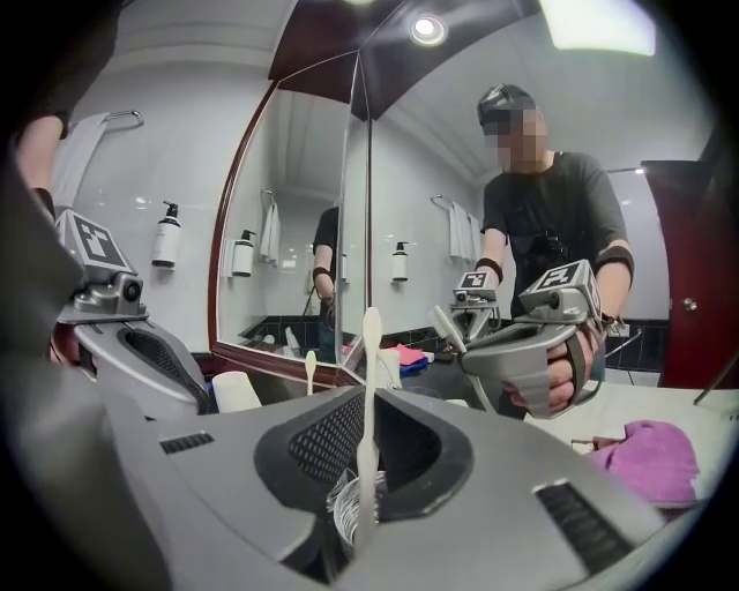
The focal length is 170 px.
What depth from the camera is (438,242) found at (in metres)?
0.934

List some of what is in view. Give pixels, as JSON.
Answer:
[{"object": "cup", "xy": [343, 510]}, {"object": "upright toothbrush", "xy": [370, 346]}]

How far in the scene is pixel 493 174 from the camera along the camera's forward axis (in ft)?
3.849

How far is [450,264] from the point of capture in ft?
3.310

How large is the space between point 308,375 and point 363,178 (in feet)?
2.498

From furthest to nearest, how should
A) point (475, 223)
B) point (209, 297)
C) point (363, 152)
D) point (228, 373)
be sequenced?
1. point (475, 223)
2. point (363, 152)
3. point (209, 297)
4. point (228, 373)

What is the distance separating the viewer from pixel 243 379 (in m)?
0.254

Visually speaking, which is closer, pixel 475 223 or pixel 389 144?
pixel 389 144

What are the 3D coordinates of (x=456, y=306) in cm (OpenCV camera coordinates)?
(18.1, 1.7, 34.9)

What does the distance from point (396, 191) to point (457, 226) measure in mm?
488

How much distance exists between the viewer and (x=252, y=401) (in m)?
0.250

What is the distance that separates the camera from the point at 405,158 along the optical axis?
2.671 ft

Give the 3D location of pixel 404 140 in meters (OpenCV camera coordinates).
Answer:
(0.197, -0.951, 0.818)

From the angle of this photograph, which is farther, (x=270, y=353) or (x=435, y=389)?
(x=435, y=389)

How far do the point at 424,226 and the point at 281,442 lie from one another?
981 millimetres

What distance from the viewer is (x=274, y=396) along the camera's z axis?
1.011 feet

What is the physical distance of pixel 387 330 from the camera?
0.723m

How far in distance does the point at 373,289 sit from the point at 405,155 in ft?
2.689
